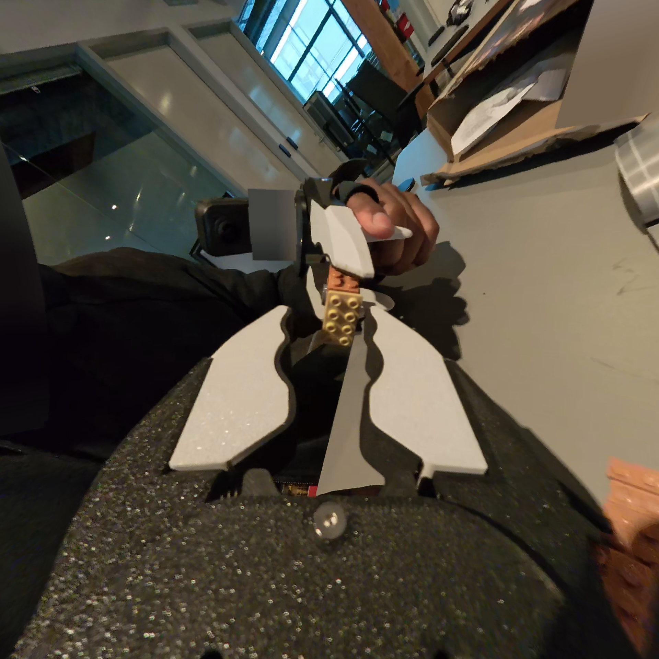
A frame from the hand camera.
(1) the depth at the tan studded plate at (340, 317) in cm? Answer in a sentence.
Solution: From where the picture was taken, the tan studded plate at (340, 317) is about 13.4 cm away.
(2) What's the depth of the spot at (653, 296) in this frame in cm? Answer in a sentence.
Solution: The distance between the camera and the spot at (653, 296) comes out to 14.3 cm.
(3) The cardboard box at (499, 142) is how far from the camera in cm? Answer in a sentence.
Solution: The cardboard box at (499, 142) has a depth from the camera of 34.5 cm.
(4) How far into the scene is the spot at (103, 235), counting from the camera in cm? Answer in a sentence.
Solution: From where the picture was taken, the spot at (103, 235) is about 213.3 cm away.
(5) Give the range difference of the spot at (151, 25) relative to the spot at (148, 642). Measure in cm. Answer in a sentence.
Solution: The depth gap between the spot at (148, 642) and the farther spot at (151, 25) is 225.8 cm.
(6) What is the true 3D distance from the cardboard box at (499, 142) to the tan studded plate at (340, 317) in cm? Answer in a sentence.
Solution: The straight-line distance between the cardboard box at (499, 142) and the tan studded plate at (340, 317) is 37.3 cm.
